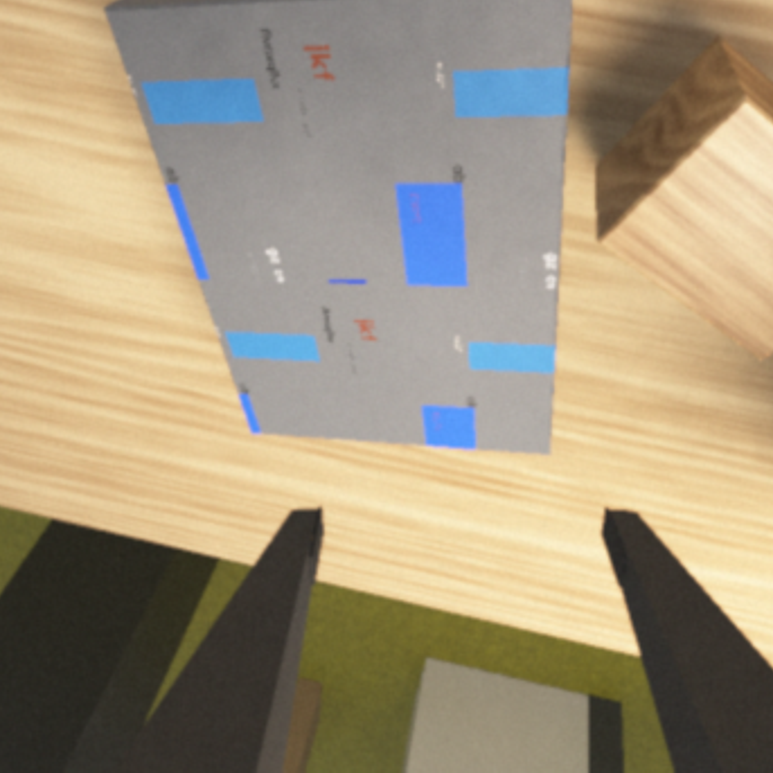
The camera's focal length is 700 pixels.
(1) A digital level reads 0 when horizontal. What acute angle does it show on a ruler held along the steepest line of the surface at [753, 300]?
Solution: 0°
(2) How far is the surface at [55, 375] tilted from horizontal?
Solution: 0°
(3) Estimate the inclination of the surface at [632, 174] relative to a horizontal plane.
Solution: 90°
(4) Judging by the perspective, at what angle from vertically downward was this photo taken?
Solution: 45°
